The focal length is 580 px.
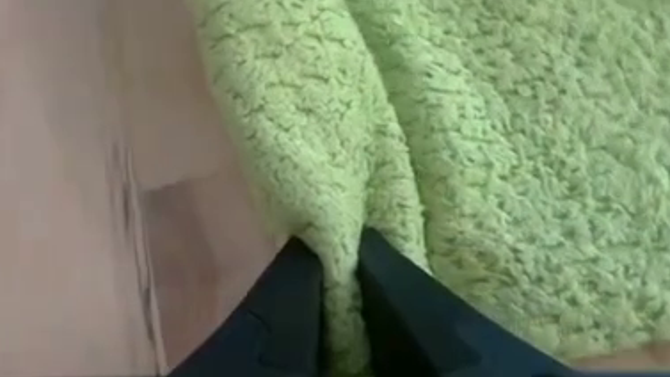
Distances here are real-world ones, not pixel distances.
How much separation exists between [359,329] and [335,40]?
5.9 cm

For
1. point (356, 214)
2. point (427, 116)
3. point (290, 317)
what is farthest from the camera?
point (427, 116)

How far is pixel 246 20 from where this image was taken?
0.111 meters

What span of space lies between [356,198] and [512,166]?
0.040 m

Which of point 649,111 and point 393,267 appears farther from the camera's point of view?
point 649,111

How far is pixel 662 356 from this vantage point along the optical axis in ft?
0.388

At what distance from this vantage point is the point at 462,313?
7.5 centimetres

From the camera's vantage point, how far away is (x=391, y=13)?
5.30 inches

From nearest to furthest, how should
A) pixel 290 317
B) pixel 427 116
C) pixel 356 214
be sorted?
pixel 290 317 → pixel 356 214 → pixel 427 116

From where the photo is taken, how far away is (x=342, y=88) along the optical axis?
11.3cm

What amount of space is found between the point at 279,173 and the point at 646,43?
0.312ft

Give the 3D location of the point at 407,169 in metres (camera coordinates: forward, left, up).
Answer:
(0.119, -0.015, 0.004)

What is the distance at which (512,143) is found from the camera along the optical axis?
12.8 centimetres

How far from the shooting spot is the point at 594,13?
0.140m

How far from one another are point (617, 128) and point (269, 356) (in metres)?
0.103

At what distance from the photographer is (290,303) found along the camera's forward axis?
0.077 meters

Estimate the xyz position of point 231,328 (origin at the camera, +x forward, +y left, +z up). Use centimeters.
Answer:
(6.9, 1.2, -1.7)

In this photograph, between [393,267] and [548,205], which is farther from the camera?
[548,205]

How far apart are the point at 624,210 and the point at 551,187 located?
0.015 m

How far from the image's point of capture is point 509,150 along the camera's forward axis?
128 millimetres

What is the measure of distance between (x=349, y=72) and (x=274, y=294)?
0.175 feet

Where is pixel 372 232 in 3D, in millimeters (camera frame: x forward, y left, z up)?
(106, -6, -8)
